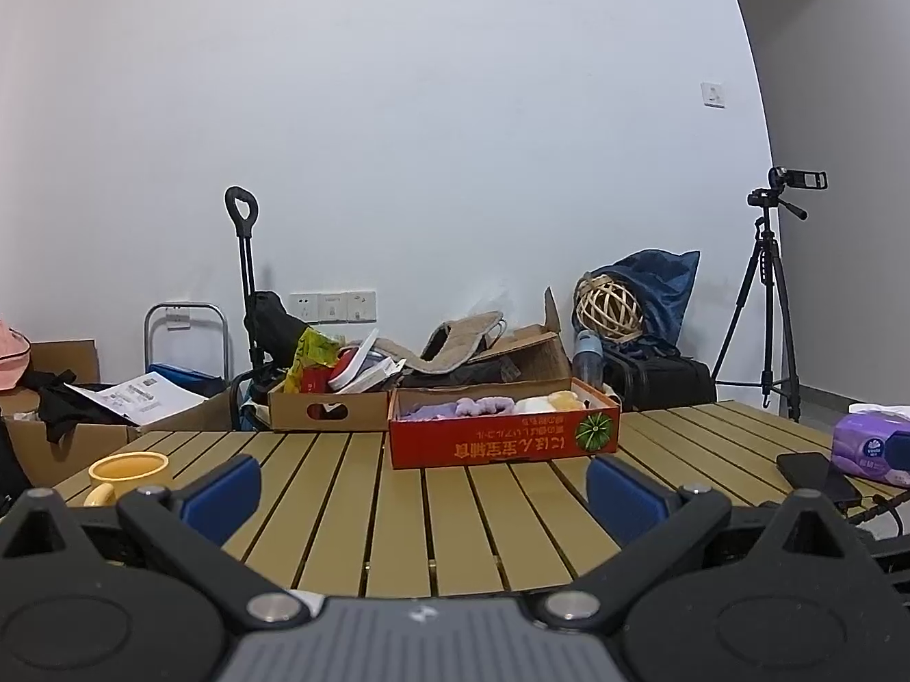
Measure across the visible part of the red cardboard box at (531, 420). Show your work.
Physical size ≈ 32.9 cm
Opposite edges: (389, 430), (618, 415)
Size in the image = √((618 − 389)² + (430 − 415)²) = 229 px
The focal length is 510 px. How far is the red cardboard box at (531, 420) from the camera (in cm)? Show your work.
Depth = focal length × physical size ÷ size in the image = 510 × 32.9 ÷ 229 = 73.3 cm
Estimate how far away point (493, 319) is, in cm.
120.3
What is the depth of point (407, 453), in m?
0.693
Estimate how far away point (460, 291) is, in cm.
148.9
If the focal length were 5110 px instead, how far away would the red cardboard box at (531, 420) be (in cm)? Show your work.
Depth = focal length × physical size ÷ size in the image = 5110 × 32.9 ÷ 229 = 734.1 cm
